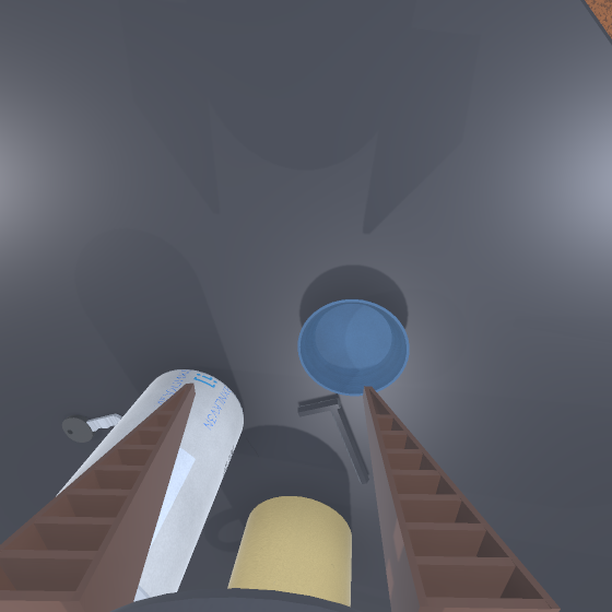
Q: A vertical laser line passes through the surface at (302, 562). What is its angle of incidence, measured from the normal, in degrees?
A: 90°
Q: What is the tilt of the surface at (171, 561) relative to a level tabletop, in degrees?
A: 90°
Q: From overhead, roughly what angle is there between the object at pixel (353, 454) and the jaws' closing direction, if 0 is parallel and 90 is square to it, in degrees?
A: 69°
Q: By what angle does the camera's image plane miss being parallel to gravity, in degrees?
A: 65°
